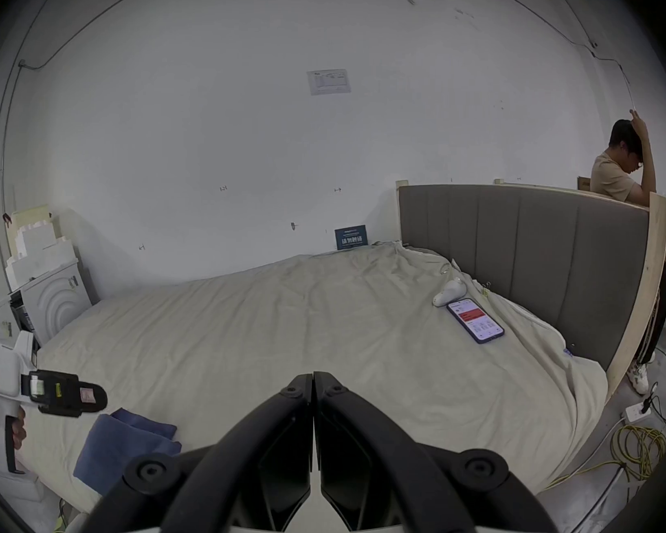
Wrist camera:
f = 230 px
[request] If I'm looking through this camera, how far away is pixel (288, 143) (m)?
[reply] 1.102 m.
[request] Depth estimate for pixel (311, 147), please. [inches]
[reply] 44.4 in.
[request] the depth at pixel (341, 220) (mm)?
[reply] 1266 mm.
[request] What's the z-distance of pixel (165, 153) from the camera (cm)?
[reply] 98.8 cm.
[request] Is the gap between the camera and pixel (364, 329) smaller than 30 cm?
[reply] No.
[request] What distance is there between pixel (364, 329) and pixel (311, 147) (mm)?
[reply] 996 mm.
